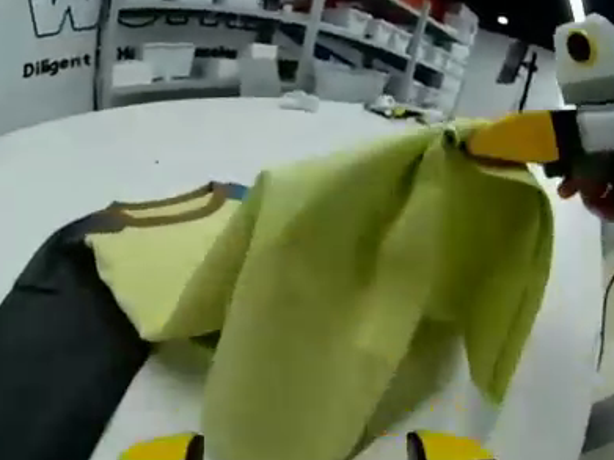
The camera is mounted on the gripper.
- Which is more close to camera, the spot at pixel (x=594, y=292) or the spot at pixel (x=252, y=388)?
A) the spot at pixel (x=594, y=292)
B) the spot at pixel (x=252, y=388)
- B
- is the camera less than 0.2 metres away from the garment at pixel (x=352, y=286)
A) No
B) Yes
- B
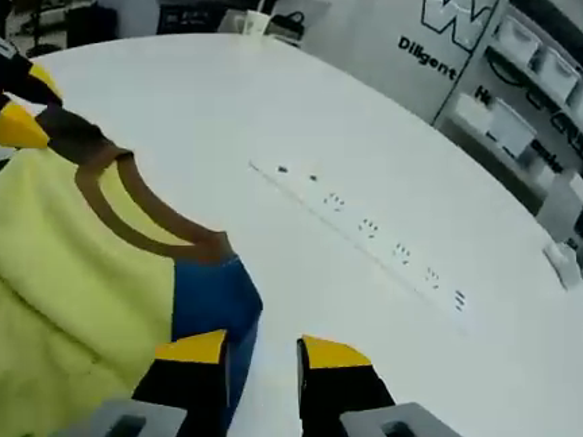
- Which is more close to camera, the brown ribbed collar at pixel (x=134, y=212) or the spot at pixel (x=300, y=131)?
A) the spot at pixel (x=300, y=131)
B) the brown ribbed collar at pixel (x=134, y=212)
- B
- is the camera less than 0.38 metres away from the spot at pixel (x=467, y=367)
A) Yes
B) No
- A
